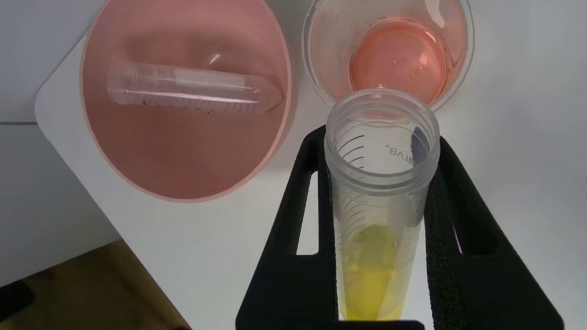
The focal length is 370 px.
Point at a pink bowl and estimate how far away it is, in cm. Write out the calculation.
Pixel: (184, 18)
Edge pixels: (82, 97), (290, 65)
Apparent span = sqrt((290 - 82)**2 + (97 - 65)**2) = 210 px
Actual span ~ 14.1 cm
Distance = focal length * actual span / apparent span = 370 * 14.1 / 210 = 24.8 cm
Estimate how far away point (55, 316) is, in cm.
141.8
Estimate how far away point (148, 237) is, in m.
0.344
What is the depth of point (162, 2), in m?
0.257
